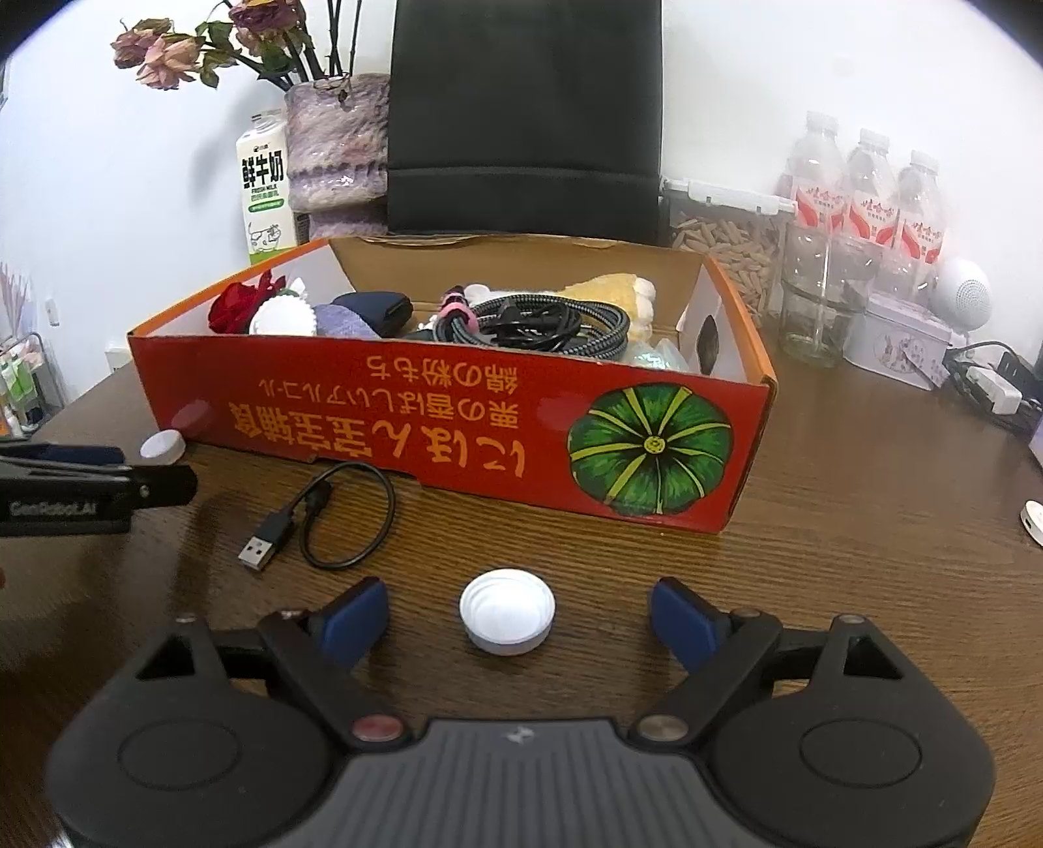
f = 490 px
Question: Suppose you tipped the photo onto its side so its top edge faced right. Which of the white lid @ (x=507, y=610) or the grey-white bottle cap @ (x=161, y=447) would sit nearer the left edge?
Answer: The white lid

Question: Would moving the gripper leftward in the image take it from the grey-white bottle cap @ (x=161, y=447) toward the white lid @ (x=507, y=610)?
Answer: No

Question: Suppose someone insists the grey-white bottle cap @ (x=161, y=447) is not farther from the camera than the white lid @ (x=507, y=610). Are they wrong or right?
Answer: Wrong

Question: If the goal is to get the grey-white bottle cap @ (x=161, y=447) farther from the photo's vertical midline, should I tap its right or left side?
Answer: Right

